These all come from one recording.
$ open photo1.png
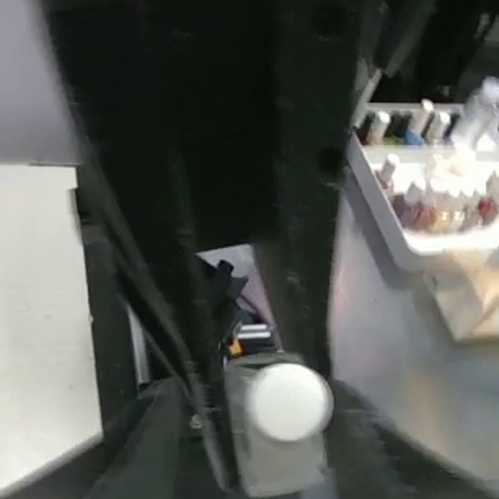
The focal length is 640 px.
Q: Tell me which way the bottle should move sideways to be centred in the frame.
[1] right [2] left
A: [2]
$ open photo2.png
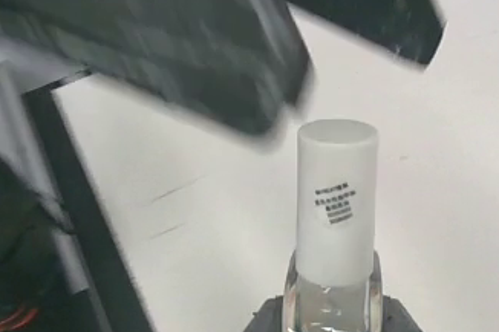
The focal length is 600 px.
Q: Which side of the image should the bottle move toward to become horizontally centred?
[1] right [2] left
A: [2]
